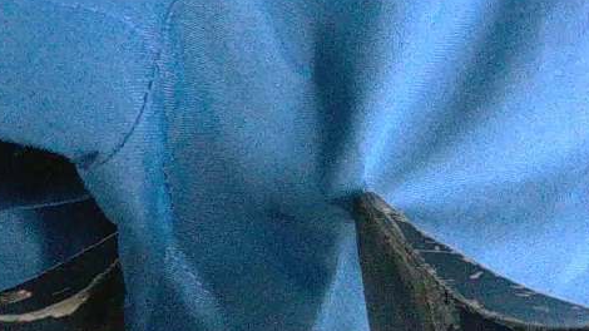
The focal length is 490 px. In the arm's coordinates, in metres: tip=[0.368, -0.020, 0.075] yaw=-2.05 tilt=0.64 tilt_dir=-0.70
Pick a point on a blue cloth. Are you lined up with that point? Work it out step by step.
Blue cloth: at (391, 31)
Spot straight below the gripper: (273, 206)
Gap right in the image ~ 0.031 m
Gap up in the image ~ 0.052 m
Image right, in the arm's axes = (cos(yaw), sin(yaw)) = (cos(-2.05), sin(-2.05)) = (-0.461, -0.887)
Image up, in the arm's axes = (-sin(yaw), cos(yaw)) = (0.887, -0.461)
Move = gap right * image right + gap up * image up = 0.031 * (-0.461, -0.887) + 0.052 * (0.887, -0.461) = (0.032, -0.051) m
Target = tip + move = (0.368, -0.020) + (0.032, -0.051) = (0.400, -0.071) m
Length of the move = sqrt(0.032**2 + (-0.051)**2) = 0.060 m
Lined up (within 0.02 m)? 0.060 >= 0.02, so no
